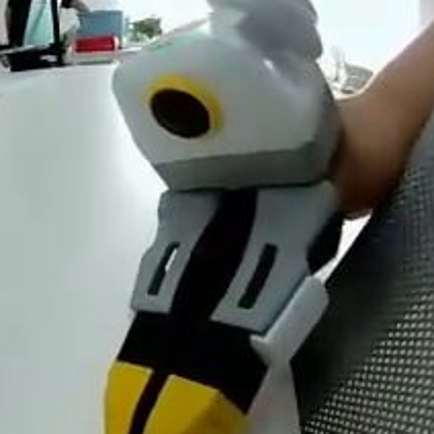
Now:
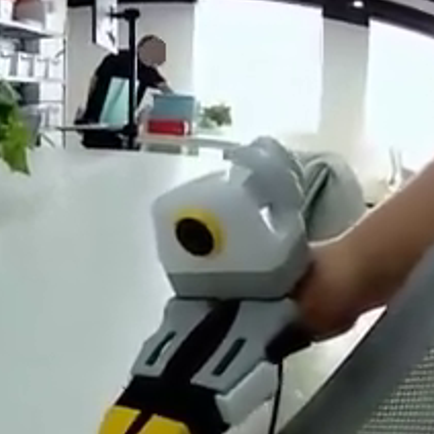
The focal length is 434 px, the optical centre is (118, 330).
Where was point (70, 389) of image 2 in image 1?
[6, 302]
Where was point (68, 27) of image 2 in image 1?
out of view
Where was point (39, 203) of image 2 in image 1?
out of view
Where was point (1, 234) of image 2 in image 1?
out of view
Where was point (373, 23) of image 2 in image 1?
out of view
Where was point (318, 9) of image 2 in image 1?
out of view
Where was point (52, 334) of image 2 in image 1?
out of view
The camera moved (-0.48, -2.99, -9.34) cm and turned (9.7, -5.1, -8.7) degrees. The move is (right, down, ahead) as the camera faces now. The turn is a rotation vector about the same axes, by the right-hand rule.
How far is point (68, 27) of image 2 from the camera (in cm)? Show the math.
Same point in image 1: out of view, so can't triangulate
Depth ≈ 462.7 cm
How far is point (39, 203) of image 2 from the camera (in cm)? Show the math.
Same point in image 1: out of view, so can't triangulate
Depth ≈ 88.5 cm
